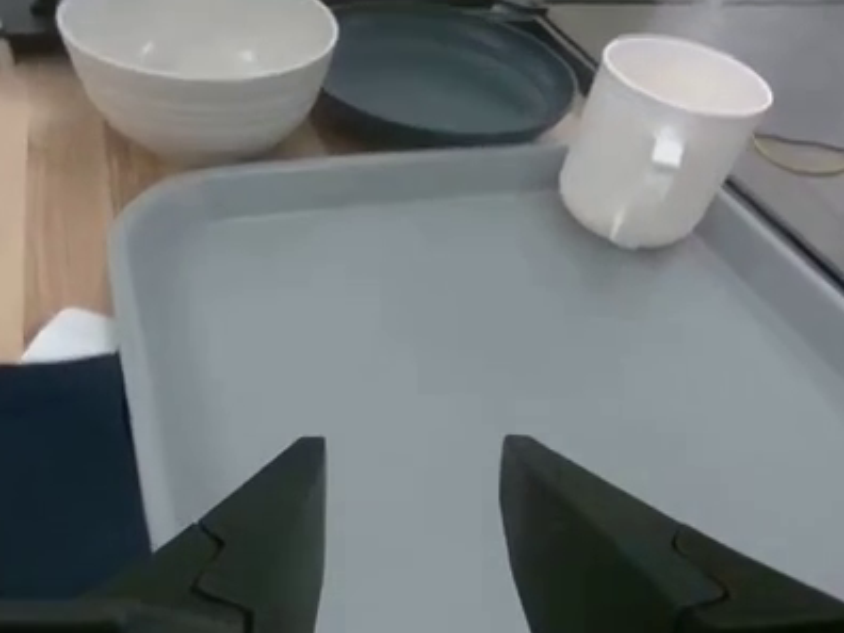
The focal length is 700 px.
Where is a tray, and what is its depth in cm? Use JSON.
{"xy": [376, 303], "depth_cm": 34.5}
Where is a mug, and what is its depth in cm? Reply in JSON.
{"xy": [631, 209], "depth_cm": 37.0}
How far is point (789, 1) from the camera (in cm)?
345.7
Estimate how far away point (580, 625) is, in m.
0.079
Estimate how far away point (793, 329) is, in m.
0.366
